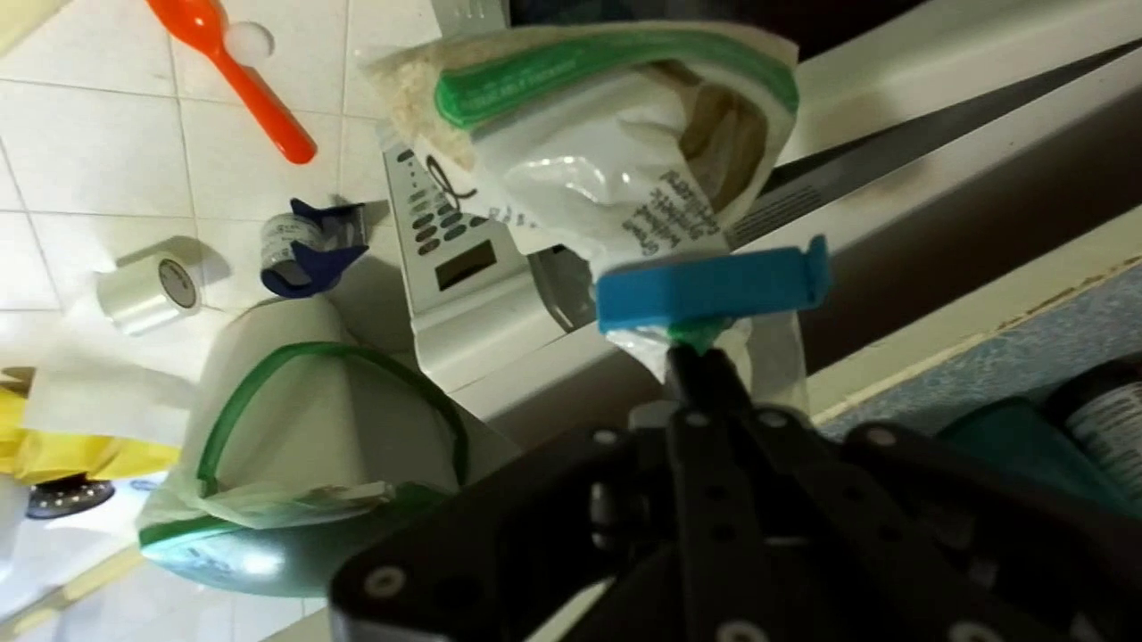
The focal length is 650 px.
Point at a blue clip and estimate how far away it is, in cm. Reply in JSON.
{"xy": [705, 287], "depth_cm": 15.3}
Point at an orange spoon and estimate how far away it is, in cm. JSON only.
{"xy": [255, 97], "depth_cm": 46.6}
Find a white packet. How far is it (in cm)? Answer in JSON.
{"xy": [571, 184], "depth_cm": 15.1}
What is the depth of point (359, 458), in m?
0.516
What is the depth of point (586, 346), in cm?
38.2
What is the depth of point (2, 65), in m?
0.413
